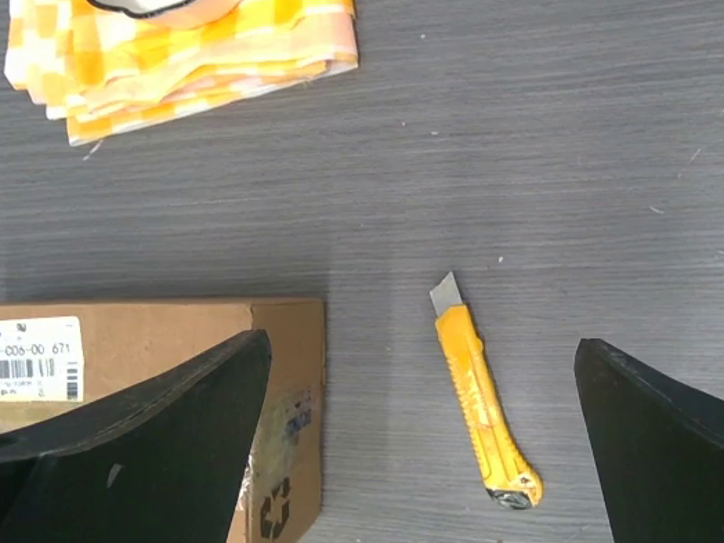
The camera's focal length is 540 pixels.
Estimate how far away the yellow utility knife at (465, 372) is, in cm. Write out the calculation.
Physical size ≈ 14.3 cm
Opposite edges: (431, 291), (523, 508)
Size in the image = √((523 − 431)² + (508 − 291)²) = 236 px
Depth = focal length × physical size ÷ size in the image = 540 × 14.3 ÷ 236 = 32.7 cm
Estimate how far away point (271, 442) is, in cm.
28.7
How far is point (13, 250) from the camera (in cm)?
40.7
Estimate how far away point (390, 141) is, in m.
0.352
